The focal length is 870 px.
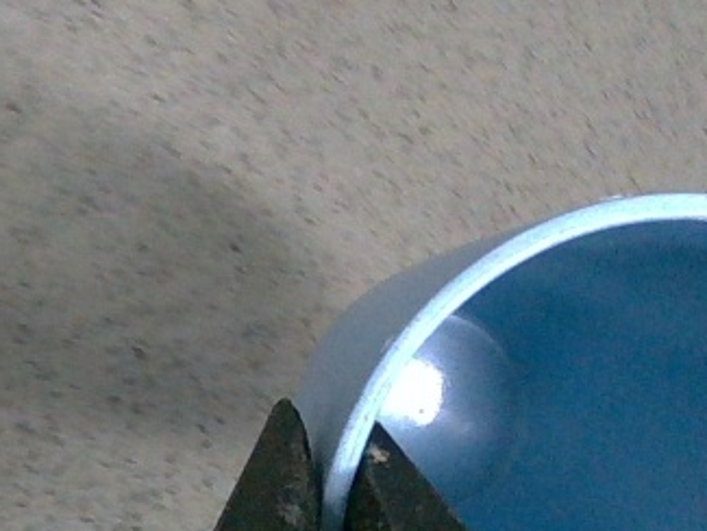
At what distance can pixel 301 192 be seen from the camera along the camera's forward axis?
0.885ft

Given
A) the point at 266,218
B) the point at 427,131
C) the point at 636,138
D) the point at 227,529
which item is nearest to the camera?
the point at 227,529

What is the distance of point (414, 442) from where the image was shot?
17.6 centimetres

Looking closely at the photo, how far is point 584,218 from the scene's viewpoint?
92 millimetres

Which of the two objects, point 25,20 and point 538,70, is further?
point 538,70

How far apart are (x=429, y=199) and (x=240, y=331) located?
88 millimetres

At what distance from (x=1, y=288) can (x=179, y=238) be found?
5.3 centimetres

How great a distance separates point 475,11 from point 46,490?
23.1 cm

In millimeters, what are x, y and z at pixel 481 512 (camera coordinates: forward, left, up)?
(176, -25, -49)

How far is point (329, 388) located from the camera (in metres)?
0.100

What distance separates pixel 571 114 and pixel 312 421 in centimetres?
28.3

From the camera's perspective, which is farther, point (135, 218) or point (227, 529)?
point (135, 218)

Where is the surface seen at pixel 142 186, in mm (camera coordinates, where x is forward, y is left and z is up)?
(237, 59, 22)

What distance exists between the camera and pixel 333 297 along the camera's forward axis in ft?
0.884

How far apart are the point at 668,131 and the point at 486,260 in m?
0.332

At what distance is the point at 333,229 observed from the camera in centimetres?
27.4

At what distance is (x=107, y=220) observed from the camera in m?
0.229

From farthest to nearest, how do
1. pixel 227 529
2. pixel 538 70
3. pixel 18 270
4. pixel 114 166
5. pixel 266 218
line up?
pixel 538 70 → pixel 266 218 → pixel 114 166 → pixel 18 270 → pixel 227 529

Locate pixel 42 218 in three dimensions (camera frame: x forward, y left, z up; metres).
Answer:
(0.218, 0.081, 0.012)

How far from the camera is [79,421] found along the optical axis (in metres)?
0.215

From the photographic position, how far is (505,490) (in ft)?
0.581

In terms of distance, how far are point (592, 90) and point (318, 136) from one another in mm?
143

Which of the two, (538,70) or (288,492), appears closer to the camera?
(288,492)
